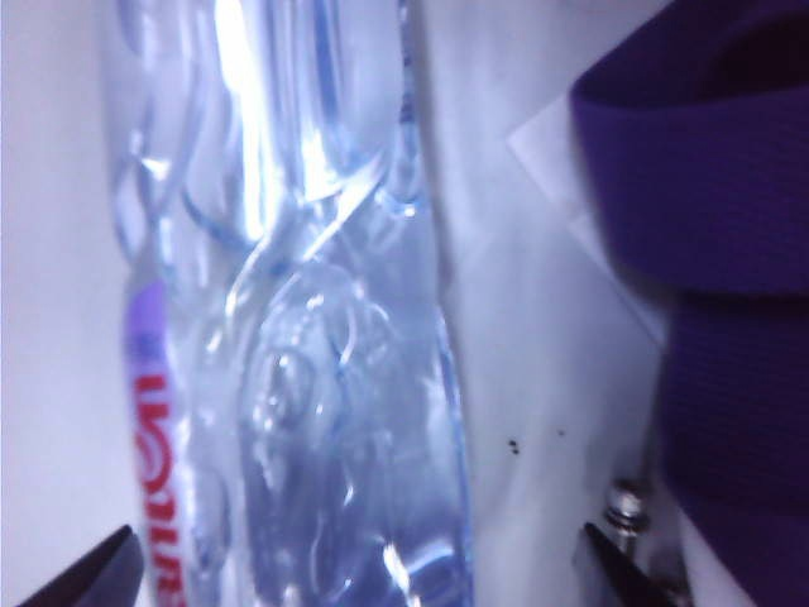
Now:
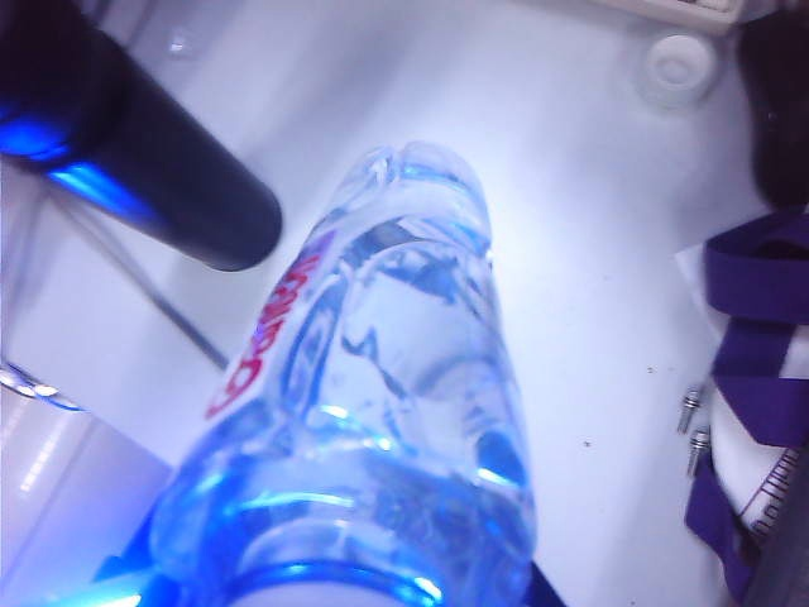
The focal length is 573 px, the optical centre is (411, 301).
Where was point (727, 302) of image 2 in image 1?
[660, 251]
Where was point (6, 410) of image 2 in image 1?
out of view
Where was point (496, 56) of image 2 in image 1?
out of view
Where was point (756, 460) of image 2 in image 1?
out of view
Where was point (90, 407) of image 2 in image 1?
out of view
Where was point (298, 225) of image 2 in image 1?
out of view
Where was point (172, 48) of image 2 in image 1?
out of view
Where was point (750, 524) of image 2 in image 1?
out of view
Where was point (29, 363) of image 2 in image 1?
out of view
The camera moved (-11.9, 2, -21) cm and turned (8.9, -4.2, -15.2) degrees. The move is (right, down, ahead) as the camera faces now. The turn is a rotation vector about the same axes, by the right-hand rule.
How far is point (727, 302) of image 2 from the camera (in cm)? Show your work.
Same point in image 1: (660, 251)
Lens distortion: small
Without the rotation = (660, 251) rotated by (-8.9, 4.2, 15.2) degrees = (706, 415)
Shift in y = 415 − 302 = 113 px
Pixels from centre = 415 − 301 = 114 px
Depth = (focal length × move down − pixels from centre × move ahead) / shift = (573 × 2 − 114 × (-21)) / 113 = (1146 − (-2394)) / 113 = 3540 / 113 = 31.3 cm
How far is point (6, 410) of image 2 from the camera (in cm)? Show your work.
Same point in image 1: out of view, so can't triangulate
Depth ≈ 116.3 cm
